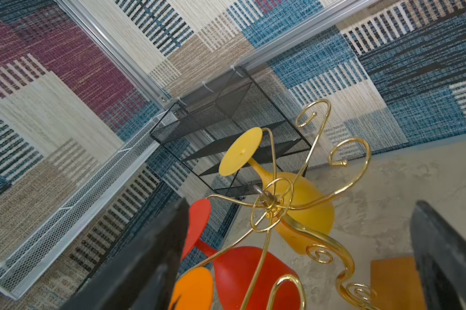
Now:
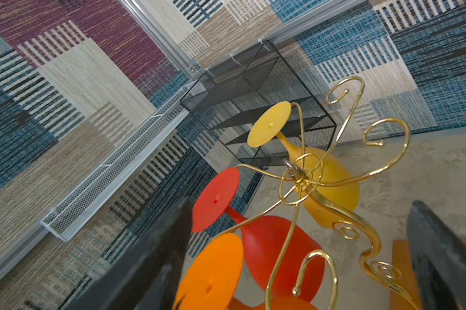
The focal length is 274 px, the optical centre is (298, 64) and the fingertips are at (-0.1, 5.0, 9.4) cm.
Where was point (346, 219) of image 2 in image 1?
[319, 242]
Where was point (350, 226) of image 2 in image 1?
[323, 249]
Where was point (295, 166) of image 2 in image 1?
[266, 192]
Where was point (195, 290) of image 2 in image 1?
out of view
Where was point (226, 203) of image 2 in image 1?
[196, 237]
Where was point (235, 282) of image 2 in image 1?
out of view
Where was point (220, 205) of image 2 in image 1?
[191, 239]
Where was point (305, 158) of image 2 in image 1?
[277, 183]
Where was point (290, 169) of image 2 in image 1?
[261, 195]
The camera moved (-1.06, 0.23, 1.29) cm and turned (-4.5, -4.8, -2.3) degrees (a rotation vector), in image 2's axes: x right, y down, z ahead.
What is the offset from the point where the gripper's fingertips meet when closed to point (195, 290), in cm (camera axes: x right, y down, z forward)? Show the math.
Same point in image 1: out of view, so can't triangulate
Depth ≈ 23.1 cm
Right of the camera ≈ -8.8 cm
Down from the camera ≈ 18.0 cm
Offset = (right, down, depth) − fingertips = (-8.8, 18.0, 23.1) − (-0.1, 5.0, 9.4) = (-8.7, 13.0, 13.7) cm
Between the fingers? no
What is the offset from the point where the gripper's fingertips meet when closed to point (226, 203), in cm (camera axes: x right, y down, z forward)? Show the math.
Same point in image 1: (196, 237)
Lens distortion: small
Without the rotation = (196, 237) rotated by (4.5, 4.8, 2.3) degrees = (219, 201)
Parallax in x = 219 − 226 = -7 px, too small to triangulate
Depth ≈ 29.8 cm
Right of the camera ≈ -7.9 cm
Down from the camera ≈ 14.3 cm
Offset = (right, down, depth) − fingertips = (-7.9, 14.3, 29.8) − (-0.1, 5.0, 9.4) = (-7.8, 9.3, 20.4) cm
Between the fingers? no
